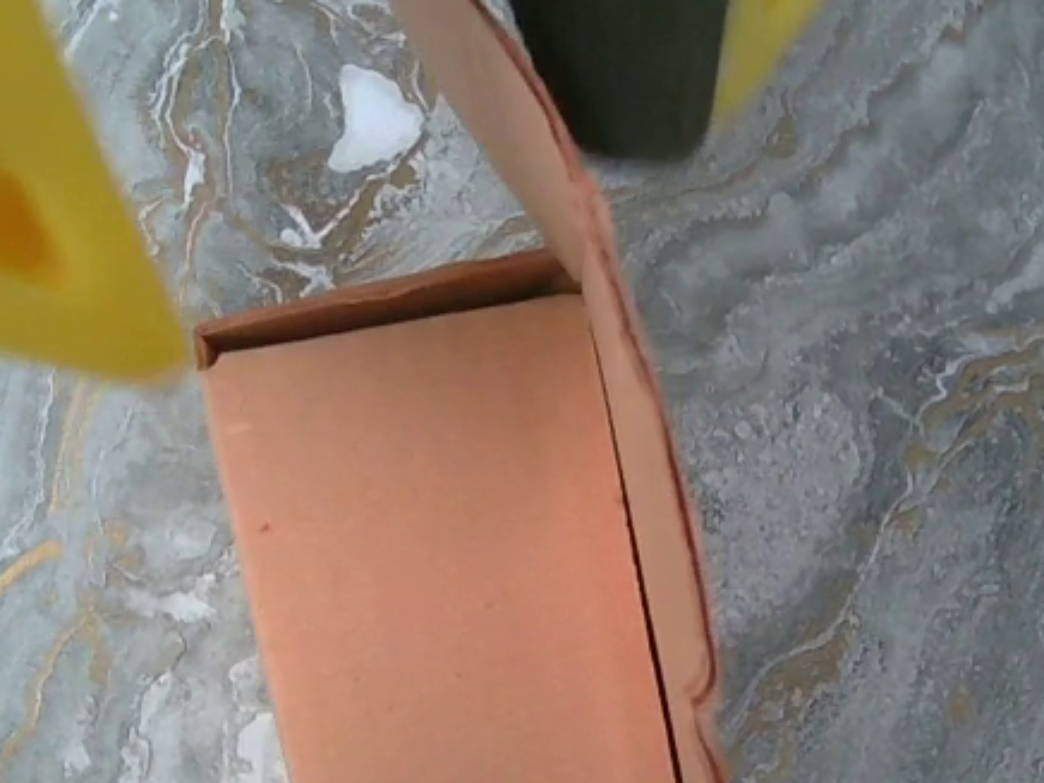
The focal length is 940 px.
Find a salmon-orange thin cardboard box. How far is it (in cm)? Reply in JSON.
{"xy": [463, 527], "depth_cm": 9.1}
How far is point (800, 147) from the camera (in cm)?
21.0
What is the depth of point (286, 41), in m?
0.185
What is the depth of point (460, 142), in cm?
19.3
